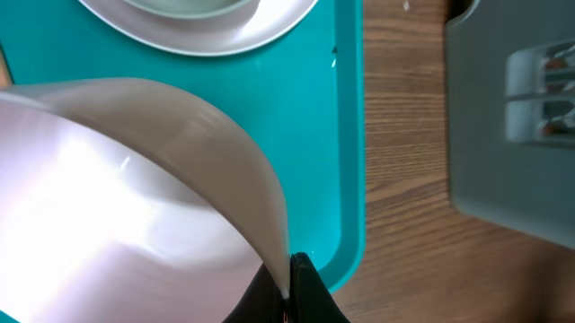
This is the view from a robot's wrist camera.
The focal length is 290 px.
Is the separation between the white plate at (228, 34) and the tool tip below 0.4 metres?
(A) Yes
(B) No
(A) Yes
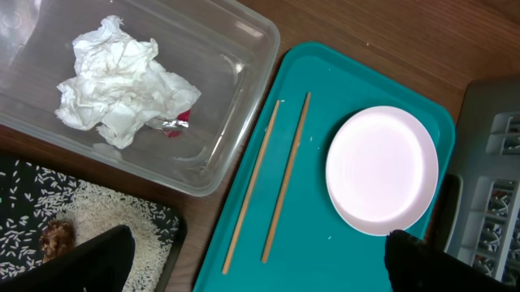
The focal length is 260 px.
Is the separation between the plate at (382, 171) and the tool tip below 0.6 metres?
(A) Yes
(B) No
(A) Yes
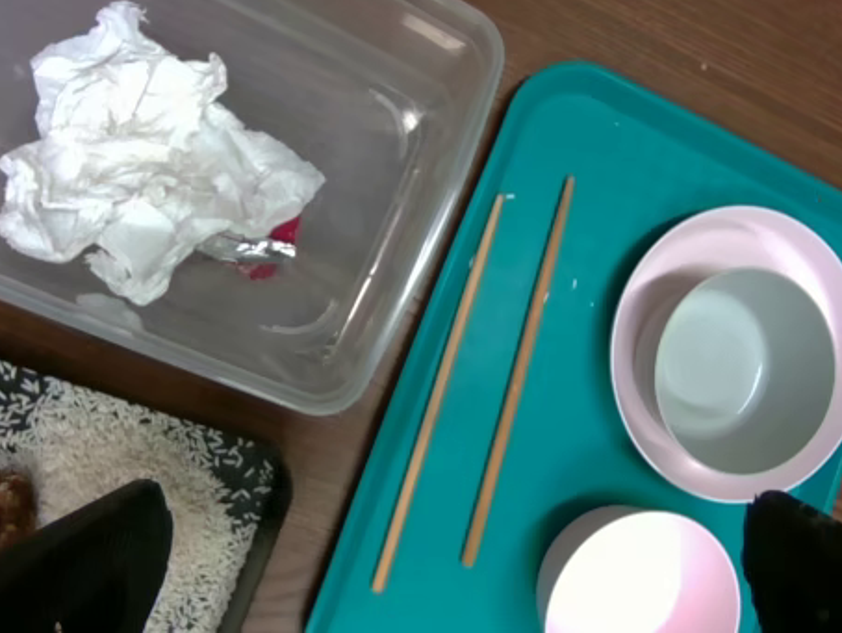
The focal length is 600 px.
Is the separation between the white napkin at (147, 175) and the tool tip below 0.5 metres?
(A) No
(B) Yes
(B) Yes
